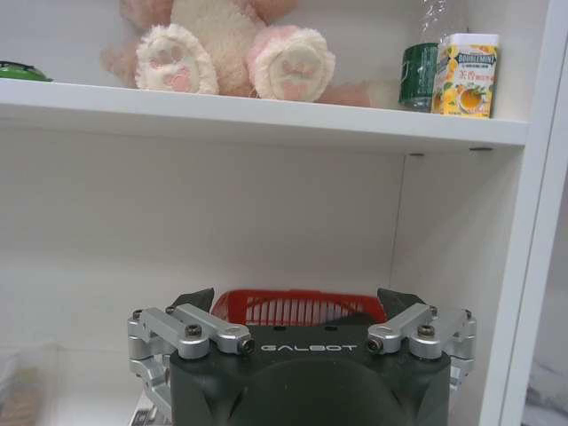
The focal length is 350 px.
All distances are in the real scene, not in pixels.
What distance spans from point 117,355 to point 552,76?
0.604 metres

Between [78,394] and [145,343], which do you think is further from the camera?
[78,394]

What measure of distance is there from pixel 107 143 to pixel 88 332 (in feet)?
0.924

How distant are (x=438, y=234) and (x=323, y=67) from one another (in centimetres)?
23.0

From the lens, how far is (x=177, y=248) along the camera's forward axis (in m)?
0.508

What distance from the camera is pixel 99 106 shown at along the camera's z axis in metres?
0.250

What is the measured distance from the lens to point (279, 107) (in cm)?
25.7

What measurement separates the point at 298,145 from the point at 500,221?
0.804 feet

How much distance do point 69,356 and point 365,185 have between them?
1.636ft

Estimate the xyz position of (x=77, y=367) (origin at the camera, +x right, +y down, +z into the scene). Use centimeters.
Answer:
(-28.1, 21.0, 48.2)

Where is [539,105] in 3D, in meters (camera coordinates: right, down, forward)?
(0.200, -0.086, 0.268)

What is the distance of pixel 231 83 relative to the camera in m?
0.355

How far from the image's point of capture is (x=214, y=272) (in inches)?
20.26

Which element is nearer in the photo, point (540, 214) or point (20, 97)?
point (20, 97)

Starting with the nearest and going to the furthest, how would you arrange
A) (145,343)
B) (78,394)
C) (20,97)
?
(145,343)
(20,97)
(78,394)

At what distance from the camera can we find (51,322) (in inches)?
20.26

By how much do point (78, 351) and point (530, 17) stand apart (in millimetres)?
664

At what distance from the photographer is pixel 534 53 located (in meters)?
0.270

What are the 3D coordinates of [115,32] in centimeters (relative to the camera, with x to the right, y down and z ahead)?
(-21.8, -24.5, 45.9)

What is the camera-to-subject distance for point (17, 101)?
24.5 centimetres

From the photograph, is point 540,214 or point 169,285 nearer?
point 540,214

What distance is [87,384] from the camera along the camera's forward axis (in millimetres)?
447

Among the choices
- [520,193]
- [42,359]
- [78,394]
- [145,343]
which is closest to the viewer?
[145,343]
